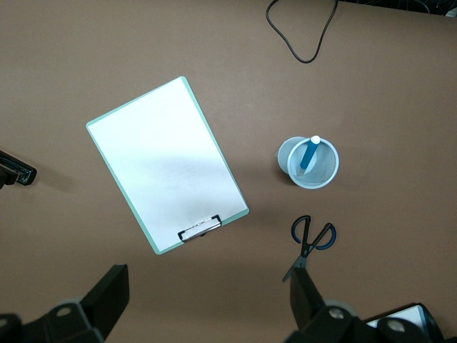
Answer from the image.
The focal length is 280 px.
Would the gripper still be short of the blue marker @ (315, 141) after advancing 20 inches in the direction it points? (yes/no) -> no
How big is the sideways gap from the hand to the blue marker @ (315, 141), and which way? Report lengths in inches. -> 6.0 inches right
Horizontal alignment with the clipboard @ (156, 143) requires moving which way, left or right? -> left
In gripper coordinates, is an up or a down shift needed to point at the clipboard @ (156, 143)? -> up
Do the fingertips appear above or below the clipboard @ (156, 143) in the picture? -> below
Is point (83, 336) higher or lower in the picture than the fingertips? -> lower
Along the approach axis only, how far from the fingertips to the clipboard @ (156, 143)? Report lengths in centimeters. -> 40.6 centimeters
